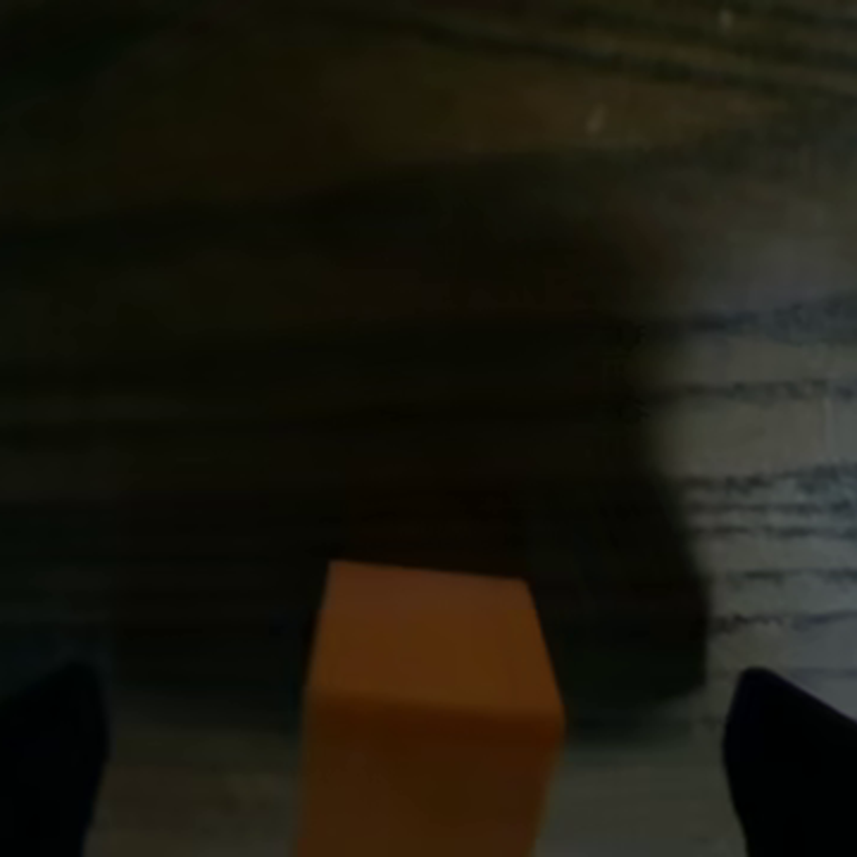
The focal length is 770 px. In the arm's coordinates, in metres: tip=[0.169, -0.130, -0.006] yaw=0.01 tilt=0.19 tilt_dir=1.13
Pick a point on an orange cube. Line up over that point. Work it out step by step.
Orange cube: pixel (434, 712)
Spot straight below the gripper: (406, 715)
Offset right in the image ≈ 0.003 m
Offset up in the image ≈ 0.015 m
Image right, in the arm's axes = (cos(yaw), sin(yaw)) = (cos(0.01), sin(0.01)) = (1.000, 0.010)
Image up, in the arm's axes = (-sin(yaw), cos(yaw)) = (-0.010, 1.000)
Move = offset right × image right + offset up × image up = 0.003 × (1.000, 0.010) + 0.015 × (-0.010, 1.000) = (0.003, 0.015) m
New position = tip + move = (0.169, -0.130) + (0.003, 0.015) = (0.172, -0.115) m
Length of the move = √(0.003² + 0.015²) = 0.015 m
Lined up before moving (within 0.02 m)? 0.015 < 0.02, so yes
